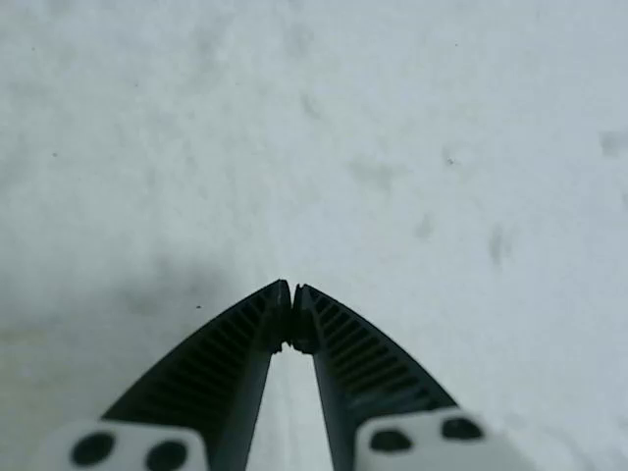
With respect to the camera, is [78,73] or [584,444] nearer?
[78,73]

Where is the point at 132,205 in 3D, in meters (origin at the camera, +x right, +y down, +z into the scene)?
(-0.050, -0.007, 0.127)

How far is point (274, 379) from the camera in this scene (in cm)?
13.2

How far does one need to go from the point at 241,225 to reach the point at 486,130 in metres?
0.101

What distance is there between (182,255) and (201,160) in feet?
0.096

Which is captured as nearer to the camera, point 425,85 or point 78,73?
point 78,73

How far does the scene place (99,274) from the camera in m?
0.121

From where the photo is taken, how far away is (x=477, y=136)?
0.168 metres

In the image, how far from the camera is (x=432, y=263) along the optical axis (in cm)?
15.4

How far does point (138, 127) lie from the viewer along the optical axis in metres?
0.130

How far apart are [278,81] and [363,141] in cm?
3.5

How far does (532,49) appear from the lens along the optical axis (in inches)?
7.23

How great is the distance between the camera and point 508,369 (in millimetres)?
157

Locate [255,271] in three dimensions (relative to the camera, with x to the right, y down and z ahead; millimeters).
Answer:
(-16, 13, 135)

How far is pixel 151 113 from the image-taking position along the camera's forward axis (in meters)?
0.132

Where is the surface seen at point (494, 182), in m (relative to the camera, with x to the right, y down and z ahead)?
(0.070, -0.017, 0.168)

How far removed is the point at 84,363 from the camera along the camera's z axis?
11.7 centimetres

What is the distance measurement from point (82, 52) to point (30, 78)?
16 millimetres

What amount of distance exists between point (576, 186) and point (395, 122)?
83 mm

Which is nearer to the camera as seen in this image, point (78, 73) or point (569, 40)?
point (78, 73)

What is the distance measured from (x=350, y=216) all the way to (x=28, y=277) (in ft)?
0.307
